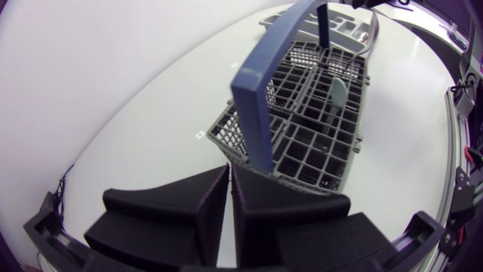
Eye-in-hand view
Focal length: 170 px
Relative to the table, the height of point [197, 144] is 0.0cm.
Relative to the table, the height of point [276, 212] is 21.6cm.
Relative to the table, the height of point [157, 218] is 22.2cm.
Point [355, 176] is 0.0cm above the table.
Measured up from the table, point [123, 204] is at 22.7cm.
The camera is 26.1cm above the table.
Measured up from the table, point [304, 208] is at 21.4cm.
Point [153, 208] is 22.4cm above the table.
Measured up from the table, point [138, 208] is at 22.5cm.
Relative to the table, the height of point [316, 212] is 21.3cm.
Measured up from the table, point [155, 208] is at 22.4cm.
